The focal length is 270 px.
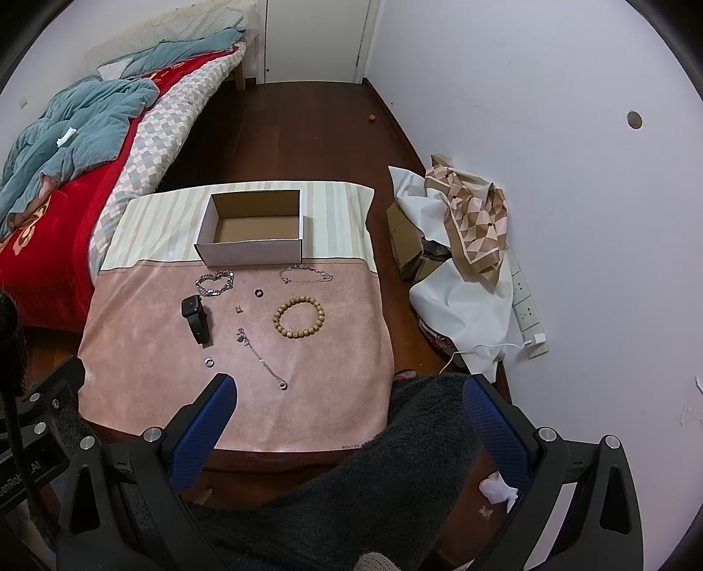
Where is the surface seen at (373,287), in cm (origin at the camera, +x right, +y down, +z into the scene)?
(4.3, -2.1, 49.6)

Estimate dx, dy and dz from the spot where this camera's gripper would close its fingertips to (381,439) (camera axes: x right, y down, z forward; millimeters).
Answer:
(40, 145, 186)

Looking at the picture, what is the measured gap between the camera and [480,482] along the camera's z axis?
2.477 ft

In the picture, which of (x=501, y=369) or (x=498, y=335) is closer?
(x=498, y=335)

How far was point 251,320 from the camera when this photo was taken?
41.4 cm

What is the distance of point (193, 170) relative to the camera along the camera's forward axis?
113.6 cm

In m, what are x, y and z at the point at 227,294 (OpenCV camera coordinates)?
(-0.206, -0.007, 0.426)

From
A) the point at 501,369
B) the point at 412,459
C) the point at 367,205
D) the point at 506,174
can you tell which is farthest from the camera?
the point at 501,369

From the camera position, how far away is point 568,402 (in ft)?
1.763

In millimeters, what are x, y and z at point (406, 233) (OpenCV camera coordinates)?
(197, -224, 911)

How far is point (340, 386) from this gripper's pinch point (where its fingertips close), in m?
0.278

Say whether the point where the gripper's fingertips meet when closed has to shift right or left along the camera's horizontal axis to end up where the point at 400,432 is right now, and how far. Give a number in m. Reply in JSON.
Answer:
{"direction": "right", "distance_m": 0.064}

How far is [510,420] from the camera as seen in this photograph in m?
0.072

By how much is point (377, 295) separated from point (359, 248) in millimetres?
96

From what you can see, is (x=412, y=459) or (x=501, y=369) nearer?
(x=412, y=459)

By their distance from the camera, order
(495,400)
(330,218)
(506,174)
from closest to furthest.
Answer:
(495,400), (330,218), (506,174)

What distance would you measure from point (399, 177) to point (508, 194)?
450mm

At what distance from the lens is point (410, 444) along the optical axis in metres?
0.295

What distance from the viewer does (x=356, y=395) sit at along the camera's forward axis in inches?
15.25

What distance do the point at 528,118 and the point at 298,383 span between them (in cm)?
91.6

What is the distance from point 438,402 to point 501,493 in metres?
0.784

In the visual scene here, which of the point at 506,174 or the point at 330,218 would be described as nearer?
the point at 330,218

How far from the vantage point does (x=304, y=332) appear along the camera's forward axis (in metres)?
0.414

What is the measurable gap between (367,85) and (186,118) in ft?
5.997

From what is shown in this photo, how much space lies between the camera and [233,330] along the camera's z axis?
401mm

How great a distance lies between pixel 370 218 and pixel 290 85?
167.3cm

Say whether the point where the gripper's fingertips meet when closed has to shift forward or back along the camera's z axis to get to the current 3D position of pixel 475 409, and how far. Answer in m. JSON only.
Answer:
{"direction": "back", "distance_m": 0.034}
